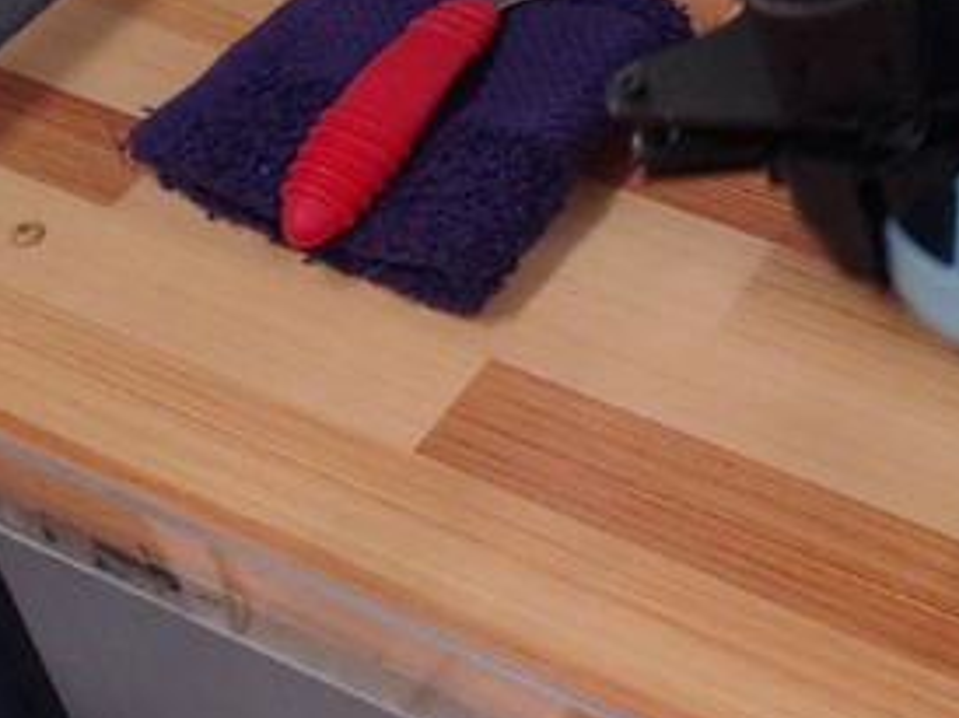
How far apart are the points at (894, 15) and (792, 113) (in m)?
0.038
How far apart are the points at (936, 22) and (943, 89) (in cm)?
1.6
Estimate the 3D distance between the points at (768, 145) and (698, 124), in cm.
1.7
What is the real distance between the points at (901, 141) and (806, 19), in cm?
6.7
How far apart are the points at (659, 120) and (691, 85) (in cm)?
1.0
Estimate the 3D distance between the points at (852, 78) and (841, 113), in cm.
1.1
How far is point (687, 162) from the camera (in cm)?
44.9
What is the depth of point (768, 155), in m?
0.447
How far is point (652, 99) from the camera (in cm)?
43.3
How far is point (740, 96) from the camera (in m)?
0.429
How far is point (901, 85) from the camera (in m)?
0.415
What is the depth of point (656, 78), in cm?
43.5
